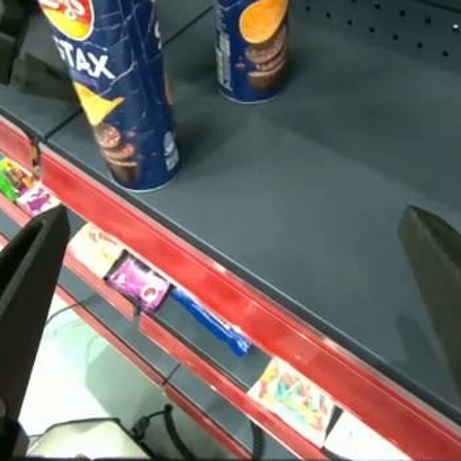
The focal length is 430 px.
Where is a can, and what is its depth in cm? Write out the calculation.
Pixel: (250, 47)
Endpoints: (216, 51), (286, 51)
Size in pixels = 286 - 216 = 70 px
Physical size ≈ 5.9 cm
Depth = focal length * physical size / size in pixels = 430 * 5.9 / 70 = 36.2 cm
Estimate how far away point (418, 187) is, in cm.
33.4
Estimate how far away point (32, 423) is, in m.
1.189
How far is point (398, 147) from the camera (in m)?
0.358
